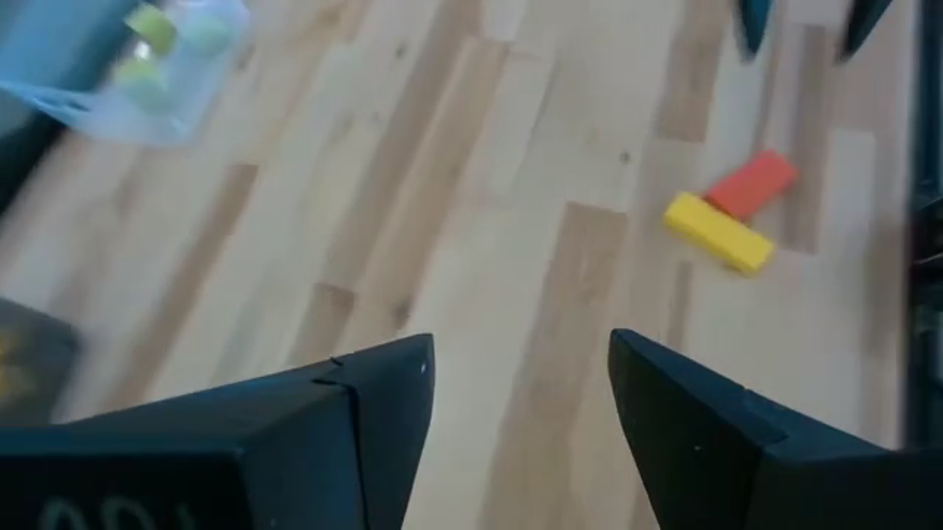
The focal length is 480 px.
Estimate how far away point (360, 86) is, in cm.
43.8
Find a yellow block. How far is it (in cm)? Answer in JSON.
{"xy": [715, 230], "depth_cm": 33.3}
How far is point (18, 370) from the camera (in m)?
0.337
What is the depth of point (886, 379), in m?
0.300
